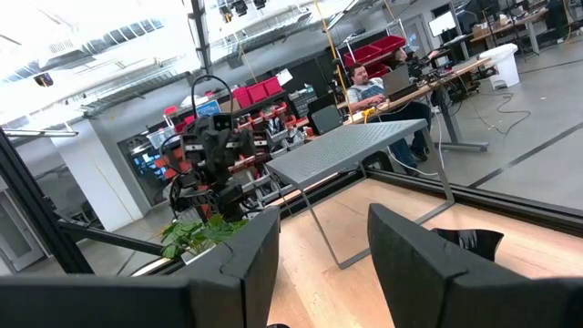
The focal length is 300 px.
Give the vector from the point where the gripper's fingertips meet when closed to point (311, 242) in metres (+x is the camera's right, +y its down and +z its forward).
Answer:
(0.025, 0.132, 0.466)

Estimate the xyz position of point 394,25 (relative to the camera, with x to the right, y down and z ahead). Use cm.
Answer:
(146.1, -199.3, 418.4)

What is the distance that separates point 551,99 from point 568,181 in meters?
1.78

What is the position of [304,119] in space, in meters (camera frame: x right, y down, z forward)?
(0.099, -0.375, 2.425)

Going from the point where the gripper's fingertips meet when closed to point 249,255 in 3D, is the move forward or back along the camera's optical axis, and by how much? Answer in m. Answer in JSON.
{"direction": "back", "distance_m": 0.042}

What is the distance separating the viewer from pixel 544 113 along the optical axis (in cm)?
267.9

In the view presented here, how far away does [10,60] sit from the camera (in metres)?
2.91

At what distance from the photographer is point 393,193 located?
626mm

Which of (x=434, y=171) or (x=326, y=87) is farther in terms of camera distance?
(x=326, y=87)

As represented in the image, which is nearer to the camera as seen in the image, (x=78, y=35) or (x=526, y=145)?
(x=526, y=145)

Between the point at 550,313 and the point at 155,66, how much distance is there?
450.8cm

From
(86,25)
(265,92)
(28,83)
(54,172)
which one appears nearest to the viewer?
(265,92)

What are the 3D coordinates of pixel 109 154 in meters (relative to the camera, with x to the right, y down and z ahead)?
(-2.682, -0.163, 4.294)

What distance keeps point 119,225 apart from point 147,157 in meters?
1.09

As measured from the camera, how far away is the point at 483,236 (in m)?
0.33

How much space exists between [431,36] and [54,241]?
4.84 metres

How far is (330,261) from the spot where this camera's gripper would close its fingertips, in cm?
40.4

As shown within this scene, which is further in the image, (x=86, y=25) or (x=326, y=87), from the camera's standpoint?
(x=326, y=87)

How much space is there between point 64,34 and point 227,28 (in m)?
1.75

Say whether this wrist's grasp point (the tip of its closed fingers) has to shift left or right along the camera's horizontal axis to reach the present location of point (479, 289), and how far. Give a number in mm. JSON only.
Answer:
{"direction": "right", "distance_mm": 22}

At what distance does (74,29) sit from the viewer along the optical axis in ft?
9.82

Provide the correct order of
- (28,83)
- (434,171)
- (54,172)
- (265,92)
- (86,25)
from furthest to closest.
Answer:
(54,172), (28,83), (86,25), (434,171), (265,92)

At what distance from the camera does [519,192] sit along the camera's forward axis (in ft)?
5.73

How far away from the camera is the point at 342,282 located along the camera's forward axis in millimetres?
419

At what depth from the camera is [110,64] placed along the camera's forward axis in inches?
141.48

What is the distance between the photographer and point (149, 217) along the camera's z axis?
427.0 centimetres

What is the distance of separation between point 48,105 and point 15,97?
0.933 ft
